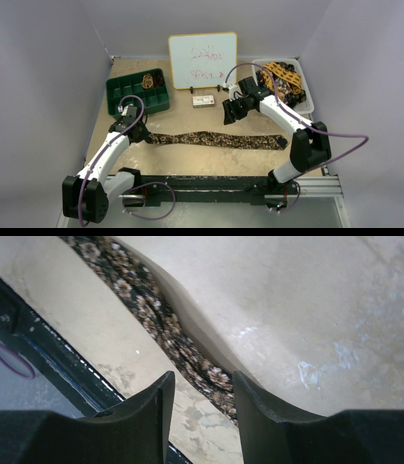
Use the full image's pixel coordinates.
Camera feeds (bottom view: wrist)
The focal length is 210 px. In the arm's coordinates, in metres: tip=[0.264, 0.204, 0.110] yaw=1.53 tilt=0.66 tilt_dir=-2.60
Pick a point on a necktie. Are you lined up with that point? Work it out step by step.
Necktie: pixel (157, 317)
Going straight down, the gripper lands at: (238, 338)
Error right in the image ≈ -0.100 m
Error up in the image ≈ 0.019 m
Image right, in the arm's axes = (cos(yaw), sin(yaw)) = (cos(1.53), sin(1.53)) = (0.041, 0.999)
Image up, in the arm's axes = (-sin(yaw), cos(yaw)) = (-0.999, 0.041)
Move = error right × image right + error up × image up = -0.100 × (0.041, 0.999) + 0.019 × (-0.999, 0.041) = (-0.023, -0.099) m
Goal = tip + move = (0.264, 0.204) + (-0.023, -0.099) = (0.241, 0.105) m
Distance to move = √((-0.023)² + (-0.099)²) = 0.102 m
Lined up (within 0.02 m)? 0.102 ≥ 0.02, so no
